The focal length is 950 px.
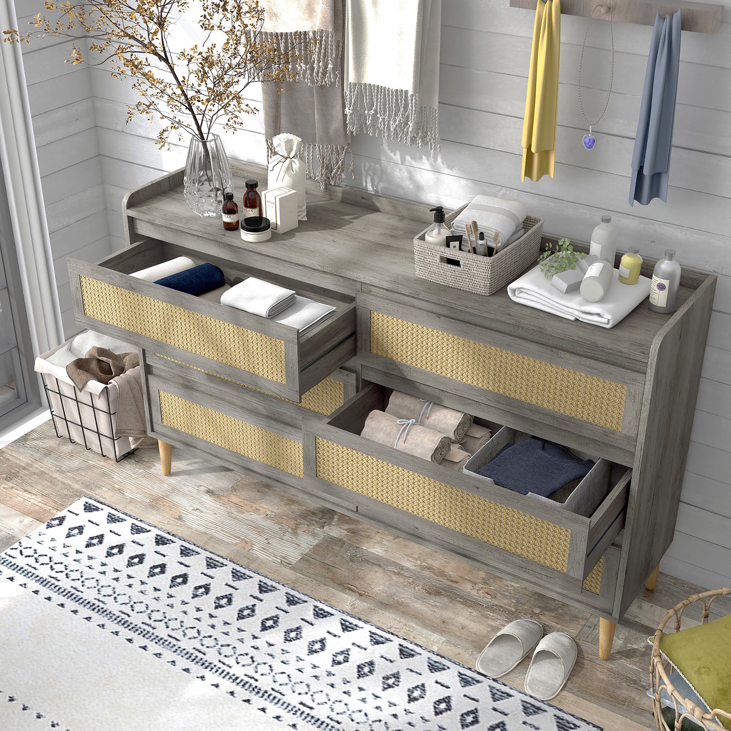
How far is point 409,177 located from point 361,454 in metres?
0.79

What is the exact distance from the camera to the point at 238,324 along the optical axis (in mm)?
2232

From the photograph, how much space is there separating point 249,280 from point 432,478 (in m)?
0.67

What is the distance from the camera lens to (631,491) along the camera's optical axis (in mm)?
2105

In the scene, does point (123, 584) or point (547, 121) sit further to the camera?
point (123, 584)

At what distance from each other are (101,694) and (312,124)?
1.53 meters

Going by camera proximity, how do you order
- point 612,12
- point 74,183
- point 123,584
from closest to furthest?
1. point 612,12
2. point 123,584
3. point 74,183

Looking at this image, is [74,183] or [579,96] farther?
[74,183]

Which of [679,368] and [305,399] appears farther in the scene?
[305,399]

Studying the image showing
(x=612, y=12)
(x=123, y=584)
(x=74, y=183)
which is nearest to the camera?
(x=612, y=12)

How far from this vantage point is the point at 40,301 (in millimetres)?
3180

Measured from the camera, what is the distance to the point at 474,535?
219 cm

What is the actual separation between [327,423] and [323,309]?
0.90ft

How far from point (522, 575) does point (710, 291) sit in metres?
0.78

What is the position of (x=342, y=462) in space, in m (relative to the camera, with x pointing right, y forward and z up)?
(-0.06, 2.27, -0.23)

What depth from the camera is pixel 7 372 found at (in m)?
3.29

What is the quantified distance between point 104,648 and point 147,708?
23 centimetres

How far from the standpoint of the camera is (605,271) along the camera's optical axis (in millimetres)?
2068

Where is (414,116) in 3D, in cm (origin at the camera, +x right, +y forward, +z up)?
(12, 237, 62)

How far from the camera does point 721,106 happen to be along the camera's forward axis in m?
2.03

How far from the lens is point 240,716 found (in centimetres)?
219

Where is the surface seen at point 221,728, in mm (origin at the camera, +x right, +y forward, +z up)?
(-328, 2160, -825)

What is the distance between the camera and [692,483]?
2.46 metres
